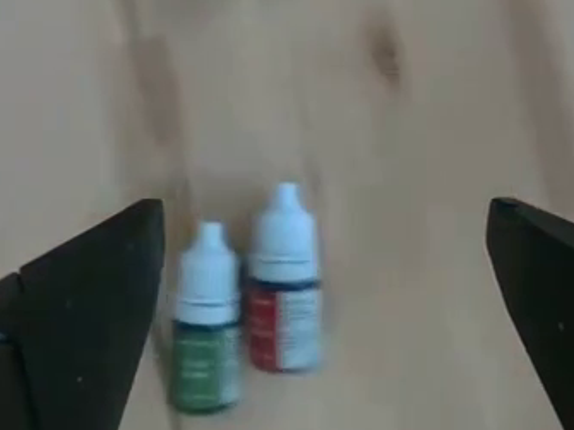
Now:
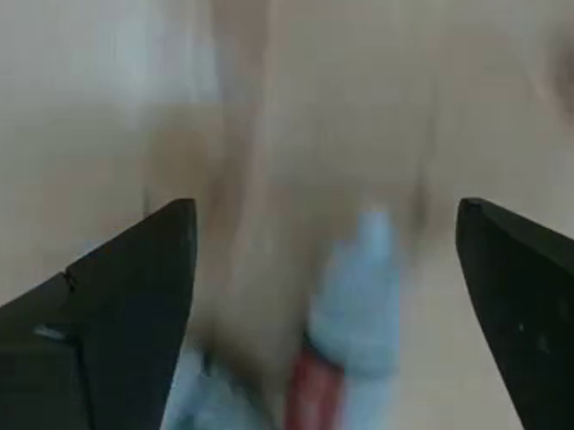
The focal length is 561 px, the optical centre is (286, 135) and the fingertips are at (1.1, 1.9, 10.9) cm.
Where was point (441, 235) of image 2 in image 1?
[333, 190]
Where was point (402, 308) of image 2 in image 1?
[319, 241]
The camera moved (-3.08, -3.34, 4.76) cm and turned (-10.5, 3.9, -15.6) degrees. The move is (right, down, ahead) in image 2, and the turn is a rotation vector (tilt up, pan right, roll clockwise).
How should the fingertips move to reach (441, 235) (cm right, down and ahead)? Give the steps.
Same point in image 1: (333, 190)
Lens distortion: small
Corrected for the turn = (333, 190) rotated by (10.5, -3.9, 15.6) degrees = (292, 94)
Disparity in x = 292 − 441 = -149 px
Pixels from centre = 292 − 286 = 6 px
Depth = (focal length × move right − pixels from centre × move ahead) ÷ disparity = (561 × (-3.08) − 6 × 4.76) ÷ (-149) = (-1727.88 − 28.56) ÷ (-149) = -1756.44 ÷ (-149) = 11.8 cm
Right of the camera = (x − centre x) × depth ÷ focal length = (441 − 286) × 11.8 ÷ 561 = 3.3 cm
Down from the camera = (y − centre y) × depth ÷ focal length = (235 − 135) × 11.8 ÷ 561 = 2.1 cm
From the fingertips = (right, down, depth) − fingertips = (3.3, 2.1, 11.8) − (1.1, 1.9, 10.9) = (2.2, 0.2, 0.9) cm
Between the fingers? maybe
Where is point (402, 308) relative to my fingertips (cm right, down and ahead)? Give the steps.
Same point in image 1: (319, 241)
Lens distortion: small
Corrected for the turn = (319, 241) rotated by (10.5, -3.9, 15.6) degrees = (266, 138)
Disparity in y = 138 − 308 = -170 px
Pixels from centre = 138 − 135 = 3 px
Depth = (focal length × move down − pixels from centre × move ahead) ÷ disparity = (561 × (-3.34) − 3 × 4.76) ÷ (-170) = (-1873.74 − 14.28) ÷ (-170) = -1888.02 ÷ (-170) = 11.1 cm
Right of the camera = (x − centre x) × depth ÷ focal length = (402 − 286) × 11.1 ÷ 561 = 2.3 cm
Down from the camera = (y − centre y) × depth ÷ focal length = (308 − 135) × 11.1 ÷ 561 = 3.4 cm
From the fingertips = (right, down, depth) − fingertips = (2.3, 3.4, 11.1) − (1.1, 1.9, 10.9) = (1.2, 1.5, 0.2) cm
Between the fingers? maybe
